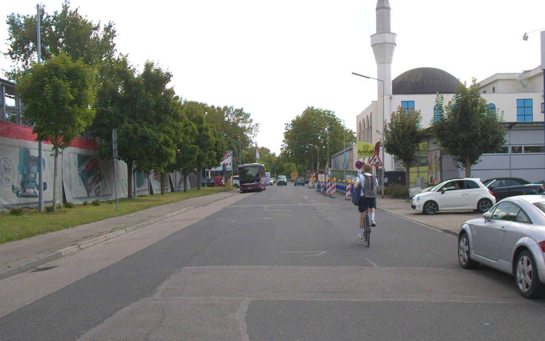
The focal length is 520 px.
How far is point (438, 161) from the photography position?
4196cm

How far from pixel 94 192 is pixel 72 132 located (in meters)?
9.41

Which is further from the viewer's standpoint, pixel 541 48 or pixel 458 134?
pixel 458 134

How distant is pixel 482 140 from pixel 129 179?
23.0 meters

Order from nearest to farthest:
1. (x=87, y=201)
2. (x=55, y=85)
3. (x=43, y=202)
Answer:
(x=55, y=85)
(x=43, y=202)
(x=87, y=201)

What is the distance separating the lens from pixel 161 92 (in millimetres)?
35886

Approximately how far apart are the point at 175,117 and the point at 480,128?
1997 centimetres

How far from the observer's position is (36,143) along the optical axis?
27.2m

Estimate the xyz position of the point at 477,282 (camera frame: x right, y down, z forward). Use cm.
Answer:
(311, 162, 781)

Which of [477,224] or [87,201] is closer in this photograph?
[477,224]

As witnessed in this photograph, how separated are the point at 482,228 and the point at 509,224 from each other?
36.7 inches

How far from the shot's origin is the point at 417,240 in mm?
13296

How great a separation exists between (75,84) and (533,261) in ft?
69.9

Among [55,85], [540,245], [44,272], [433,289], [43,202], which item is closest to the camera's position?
[540,245]

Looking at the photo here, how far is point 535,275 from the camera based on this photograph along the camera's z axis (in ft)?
22.7

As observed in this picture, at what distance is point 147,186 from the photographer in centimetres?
4511

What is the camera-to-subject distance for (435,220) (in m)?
19.5

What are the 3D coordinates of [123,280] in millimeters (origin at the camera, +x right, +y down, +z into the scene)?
(-2429, 1705, 8595)

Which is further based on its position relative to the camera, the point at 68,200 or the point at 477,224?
the point at 68,200

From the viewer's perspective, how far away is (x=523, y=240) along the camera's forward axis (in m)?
7.19

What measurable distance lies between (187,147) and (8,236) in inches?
1194

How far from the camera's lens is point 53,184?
95.4 feet

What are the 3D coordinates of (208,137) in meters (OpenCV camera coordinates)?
(-6.42, -3.14, 52.85)
